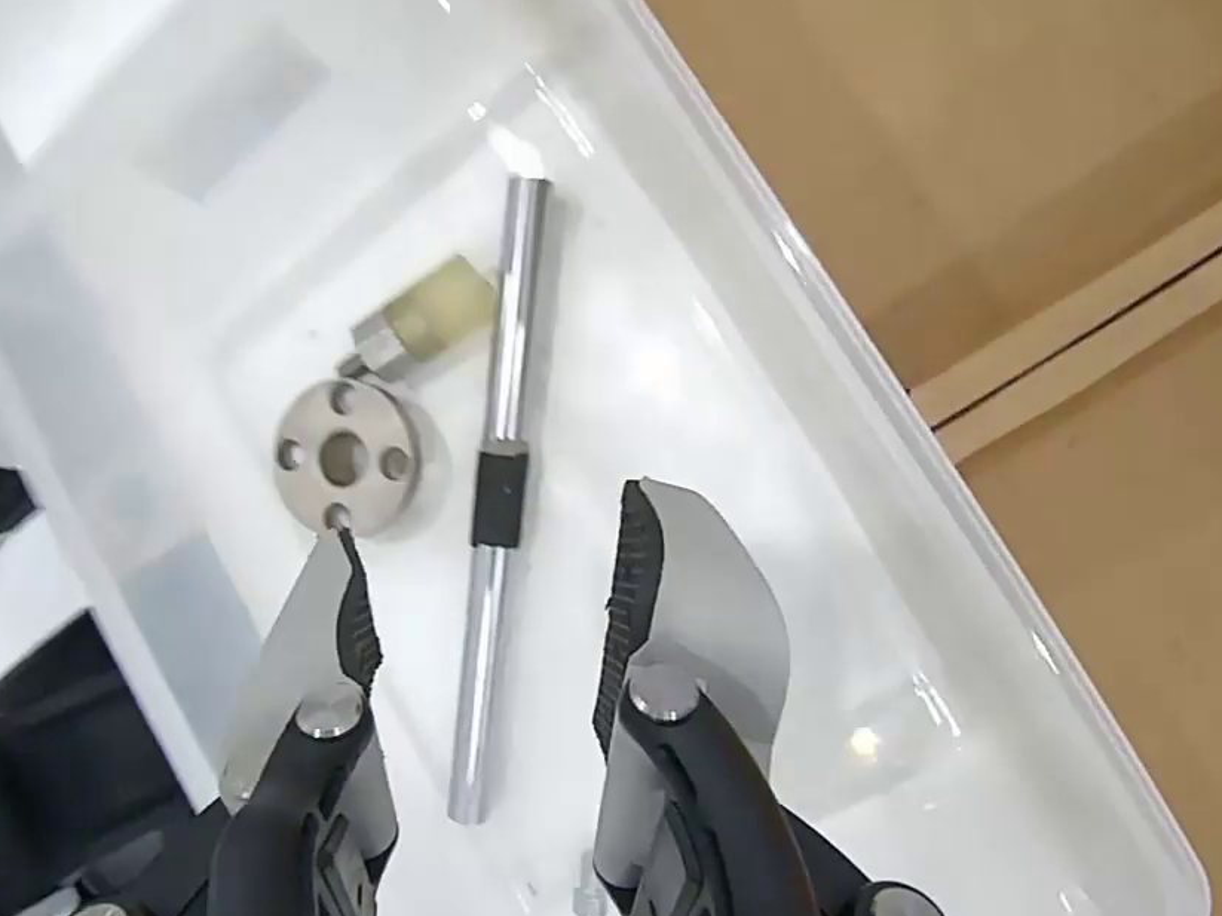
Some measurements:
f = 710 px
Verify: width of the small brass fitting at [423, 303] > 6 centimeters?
Nope.
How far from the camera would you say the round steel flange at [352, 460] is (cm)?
25.4
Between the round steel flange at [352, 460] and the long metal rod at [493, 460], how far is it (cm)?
5.3
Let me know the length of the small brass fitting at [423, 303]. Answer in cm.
6.3
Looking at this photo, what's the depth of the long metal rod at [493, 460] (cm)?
24.0
